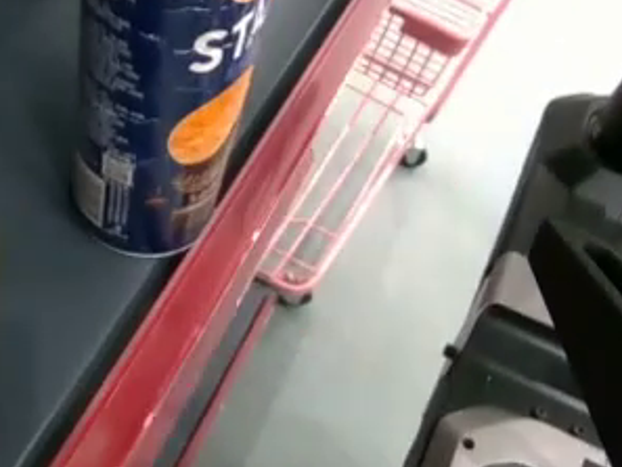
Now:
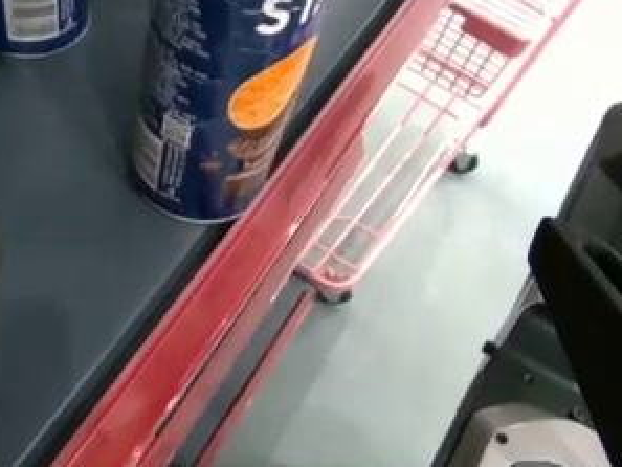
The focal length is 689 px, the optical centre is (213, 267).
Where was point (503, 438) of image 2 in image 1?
[470, 443]
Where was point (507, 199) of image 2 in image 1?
[458, 191]
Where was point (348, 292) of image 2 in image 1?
[308, 294]
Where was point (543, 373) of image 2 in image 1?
[505, 374]
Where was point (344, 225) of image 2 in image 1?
[300, 227]
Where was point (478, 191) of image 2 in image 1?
[429, 185]
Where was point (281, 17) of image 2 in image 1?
[214, 55]
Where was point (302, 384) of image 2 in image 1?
[270, 390]
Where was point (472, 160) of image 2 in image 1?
[421, 154]
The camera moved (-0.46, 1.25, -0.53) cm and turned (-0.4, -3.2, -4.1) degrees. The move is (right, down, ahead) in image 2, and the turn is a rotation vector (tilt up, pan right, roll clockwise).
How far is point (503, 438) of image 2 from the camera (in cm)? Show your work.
Same point in image 1: (470, 443)
Lens distortion: small
Without the rotation = (470, 443) rotated by (0.4, 3.2, 4.1) degrees = (501, 461)
Shift in y = 461 - 438 = 23 px
Pixels from centre = 461 - 267 = 194 px
Depth = (focal length * move down - pixels from centre * move ahead) / shift = (689 * 1.25 - 194 * (-0.53)) / 23 = (861.25 - (-102.82)) / 23 = 964.07 / 23 = 41.9 cm
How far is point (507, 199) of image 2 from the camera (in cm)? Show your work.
Same point in image 1: (458, 191)
Lens distortion: small
Without the rotation = (458, 191) rotated by (0.4, 3.2, 4.1) degrees = (508, 204)
Shift in y = 204 - 199 = 5 px, too small to triangulate
Depth by eye ≈ 166.8 cm
